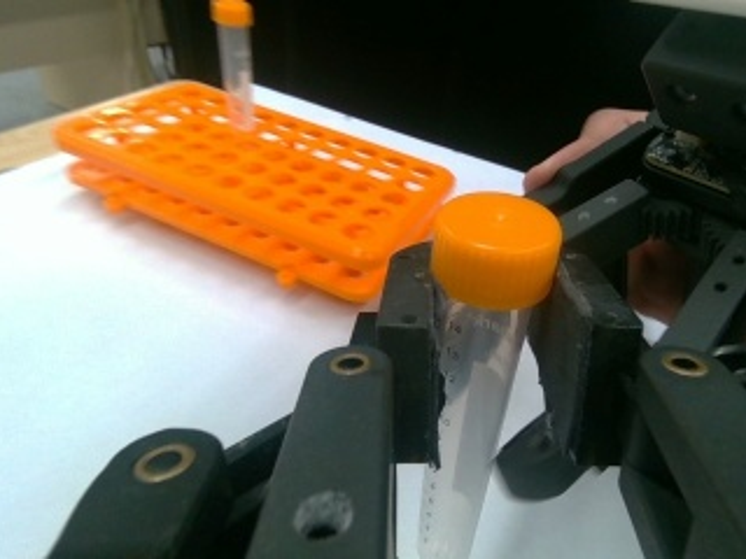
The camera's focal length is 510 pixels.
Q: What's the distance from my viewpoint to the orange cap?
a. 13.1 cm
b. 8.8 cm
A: b. 8.8 cm
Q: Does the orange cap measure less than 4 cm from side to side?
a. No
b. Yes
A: b. Yes
